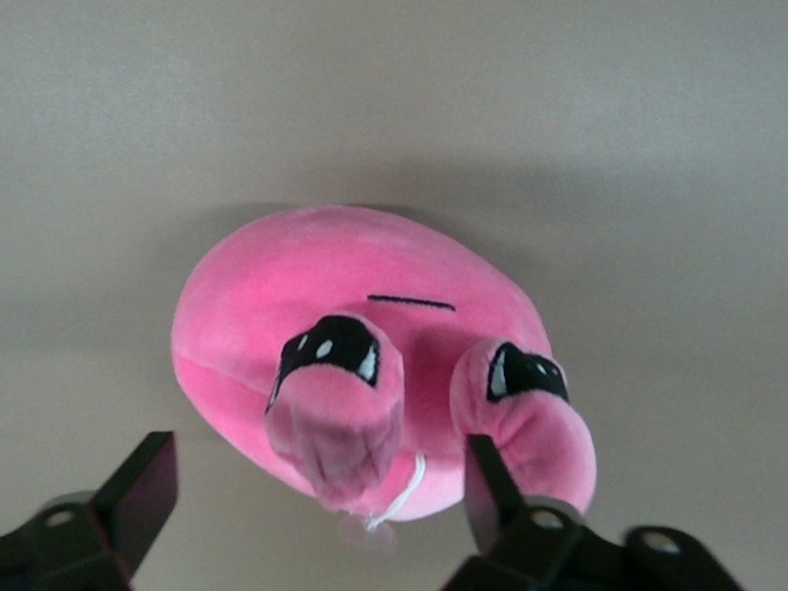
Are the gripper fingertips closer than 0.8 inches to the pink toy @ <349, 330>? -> no
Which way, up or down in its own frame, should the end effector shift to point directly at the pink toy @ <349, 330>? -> up
